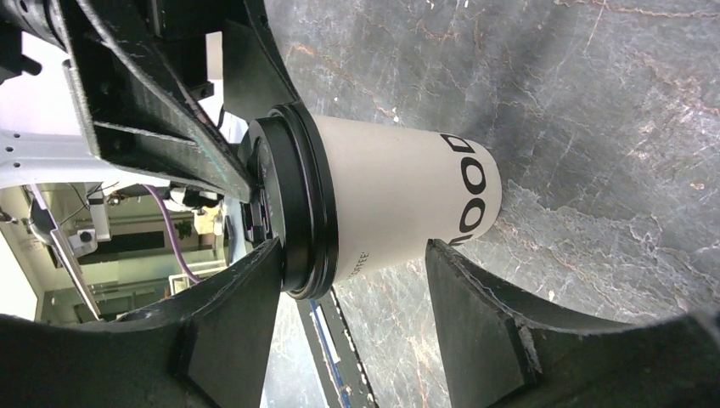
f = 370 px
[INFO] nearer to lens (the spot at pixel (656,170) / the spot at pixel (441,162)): The spot at pixel (656,170)
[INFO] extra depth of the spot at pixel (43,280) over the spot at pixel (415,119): 443.7 centimetres
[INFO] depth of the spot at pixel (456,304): 10.7 centimetres
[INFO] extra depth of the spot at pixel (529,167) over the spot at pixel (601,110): 3.1 centimetres
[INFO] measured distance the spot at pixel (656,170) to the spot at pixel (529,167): 5.3 centimetres
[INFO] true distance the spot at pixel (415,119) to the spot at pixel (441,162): 9.4 centimetres
